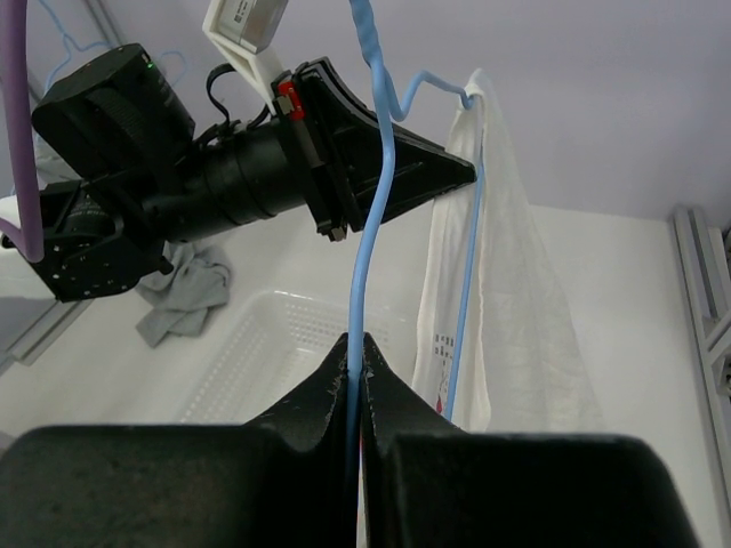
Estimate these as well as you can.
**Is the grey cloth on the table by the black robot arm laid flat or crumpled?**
crumpled

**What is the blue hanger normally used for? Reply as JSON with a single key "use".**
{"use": "hanging up clothes"}

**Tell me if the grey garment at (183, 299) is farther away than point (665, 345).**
yes

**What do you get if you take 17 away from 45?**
Taking 17 away from 45 leaves 28.

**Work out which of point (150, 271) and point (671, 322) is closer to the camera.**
point (150, 271)

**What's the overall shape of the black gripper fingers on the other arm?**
tapered to a point

